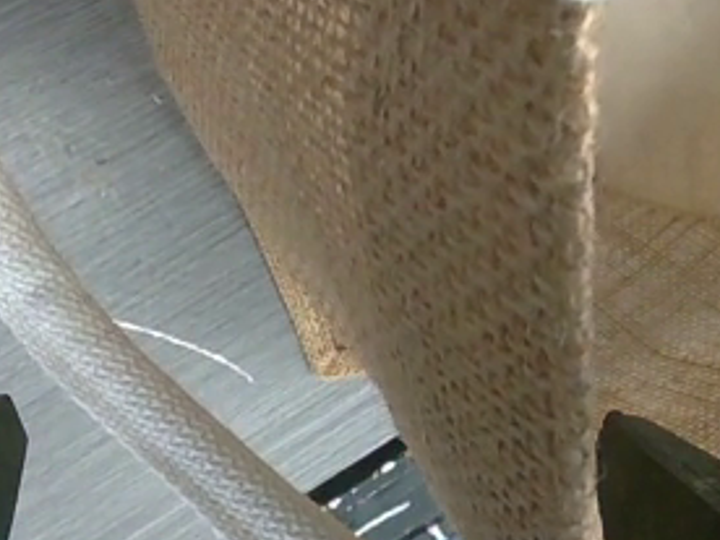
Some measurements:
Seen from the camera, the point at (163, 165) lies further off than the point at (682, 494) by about 0.205 m.
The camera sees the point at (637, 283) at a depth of 0.335 m.
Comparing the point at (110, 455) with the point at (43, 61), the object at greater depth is the point at (110, 455).
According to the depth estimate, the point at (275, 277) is 0.353 m from the camera.
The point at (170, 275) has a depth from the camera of 0.336 m.
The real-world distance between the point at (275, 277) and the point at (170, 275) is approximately 0.037 m.
